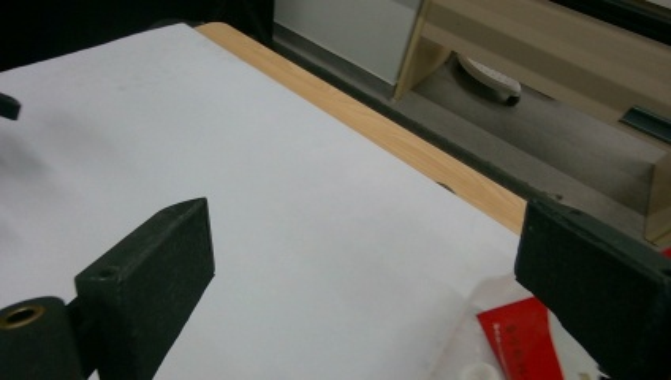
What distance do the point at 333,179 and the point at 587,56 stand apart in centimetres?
114.8

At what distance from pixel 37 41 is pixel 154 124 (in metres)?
1.02

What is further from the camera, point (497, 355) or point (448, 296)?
point (448, 296)

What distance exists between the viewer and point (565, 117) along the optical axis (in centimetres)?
173.9

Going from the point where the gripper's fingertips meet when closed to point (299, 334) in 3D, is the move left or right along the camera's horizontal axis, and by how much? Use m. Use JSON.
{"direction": "left", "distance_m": 0.039}

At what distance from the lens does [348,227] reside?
1.241ft

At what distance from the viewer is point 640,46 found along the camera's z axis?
3.339ft

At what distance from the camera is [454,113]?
163.4cm

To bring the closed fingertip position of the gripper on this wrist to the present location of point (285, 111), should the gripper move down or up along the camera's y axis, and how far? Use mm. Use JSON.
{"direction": "up", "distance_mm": 118}

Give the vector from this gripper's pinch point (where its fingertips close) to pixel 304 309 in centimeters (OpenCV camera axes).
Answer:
(-3.6, 10.3, 20.0)

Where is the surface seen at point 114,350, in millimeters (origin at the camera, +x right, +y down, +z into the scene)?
(-39, 29, 61)

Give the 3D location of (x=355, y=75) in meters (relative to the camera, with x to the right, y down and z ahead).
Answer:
(0.100, -0.555, 1.670)

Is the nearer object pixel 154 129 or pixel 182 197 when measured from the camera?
pixel 182 197

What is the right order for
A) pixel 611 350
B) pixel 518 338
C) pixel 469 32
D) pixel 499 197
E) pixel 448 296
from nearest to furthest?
pixel 611 350 < pixel 518 338 < pixel 448 296 < pixel 499 197 < pixel 469 32

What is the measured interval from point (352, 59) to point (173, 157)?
4.574 feet

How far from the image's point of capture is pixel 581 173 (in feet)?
4.84

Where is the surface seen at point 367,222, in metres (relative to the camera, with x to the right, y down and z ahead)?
(0.037, 0.037, 0.386)

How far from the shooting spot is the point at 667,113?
106.2 centimetres

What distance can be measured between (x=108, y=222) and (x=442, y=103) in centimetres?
159.3

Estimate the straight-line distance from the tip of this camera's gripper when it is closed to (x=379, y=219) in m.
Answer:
0.28

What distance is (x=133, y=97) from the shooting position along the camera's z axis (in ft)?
1.54

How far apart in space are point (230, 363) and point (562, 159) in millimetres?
1687

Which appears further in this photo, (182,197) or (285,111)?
(285,111)

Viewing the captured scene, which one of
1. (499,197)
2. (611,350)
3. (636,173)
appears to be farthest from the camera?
(636,173)

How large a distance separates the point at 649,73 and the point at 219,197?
4.321ft

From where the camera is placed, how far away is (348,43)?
5.258 ft

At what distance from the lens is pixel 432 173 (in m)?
0.48
